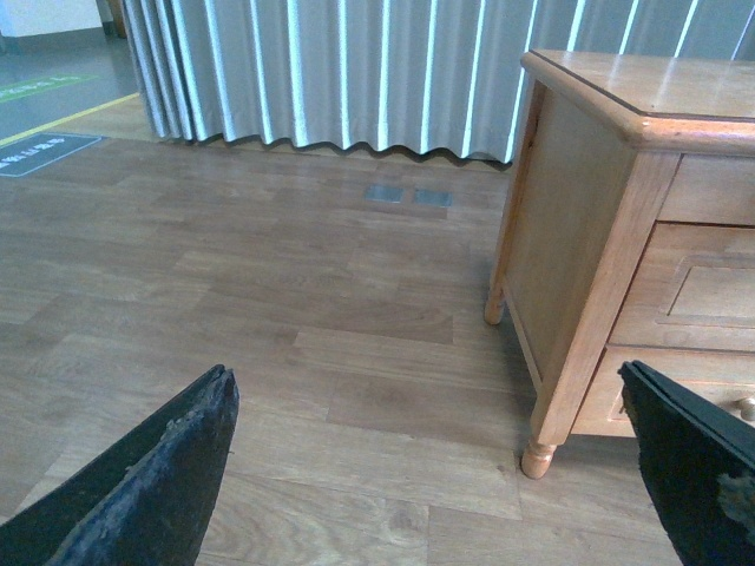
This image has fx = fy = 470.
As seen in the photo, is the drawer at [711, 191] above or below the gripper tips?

above

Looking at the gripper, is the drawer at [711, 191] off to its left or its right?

right

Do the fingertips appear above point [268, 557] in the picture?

yes

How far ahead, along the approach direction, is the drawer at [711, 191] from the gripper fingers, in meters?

0.309 meters

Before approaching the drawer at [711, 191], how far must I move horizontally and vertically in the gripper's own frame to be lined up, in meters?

0.277 meters to the right / 0.060 meters down

